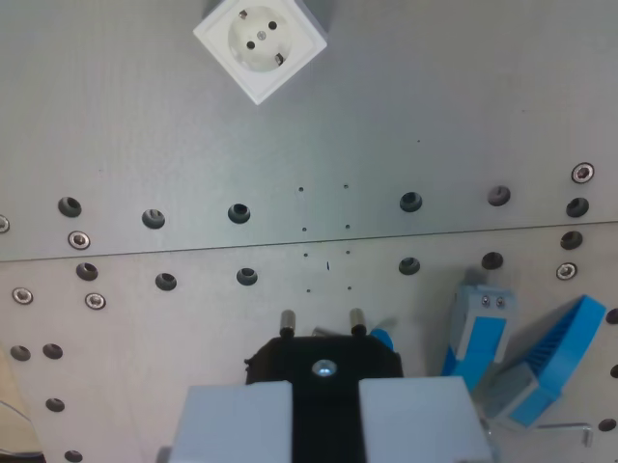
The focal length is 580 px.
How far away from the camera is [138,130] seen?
0.441 meters

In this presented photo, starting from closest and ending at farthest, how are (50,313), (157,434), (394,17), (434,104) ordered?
(394,17), (434,104), (50,313), (157,434)

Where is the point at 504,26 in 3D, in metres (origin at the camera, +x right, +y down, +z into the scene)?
(0.135, -0.147, 0.413)

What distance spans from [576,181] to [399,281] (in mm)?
163

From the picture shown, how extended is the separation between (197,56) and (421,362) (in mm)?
337

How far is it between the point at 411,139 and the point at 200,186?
0.555 feet

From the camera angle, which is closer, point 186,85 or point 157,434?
point 186,85

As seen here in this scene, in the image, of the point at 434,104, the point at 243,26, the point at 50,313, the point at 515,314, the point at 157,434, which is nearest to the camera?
the point at 243,26

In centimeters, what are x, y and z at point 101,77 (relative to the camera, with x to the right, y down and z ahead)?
(-15.1, -11.4, 42.3)

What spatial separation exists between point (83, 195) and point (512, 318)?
0.359m

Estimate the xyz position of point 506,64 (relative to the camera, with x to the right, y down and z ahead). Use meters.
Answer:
(0.140, -0.125, 0.425)

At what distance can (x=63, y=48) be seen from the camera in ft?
1.358

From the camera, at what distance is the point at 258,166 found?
0.456 meters

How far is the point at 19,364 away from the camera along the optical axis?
21.40 inches

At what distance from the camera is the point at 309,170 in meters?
0.458

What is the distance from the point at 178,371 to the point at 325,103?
0.289 metres

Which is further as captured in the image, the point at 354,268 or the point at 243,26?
the point at 354,268

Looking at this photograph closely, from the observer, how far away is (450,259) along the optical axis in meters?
0.500

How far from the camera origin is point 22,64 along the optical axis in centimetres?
41.9

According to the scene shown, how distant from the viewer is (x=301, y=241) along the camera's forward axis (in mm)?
488

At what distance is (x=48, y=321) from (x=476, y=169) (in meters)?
0.390

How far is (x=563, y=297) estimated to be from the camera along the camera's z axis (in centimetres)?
52.2

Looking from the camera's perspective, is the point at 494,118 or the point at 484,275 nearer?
the point at 494,118
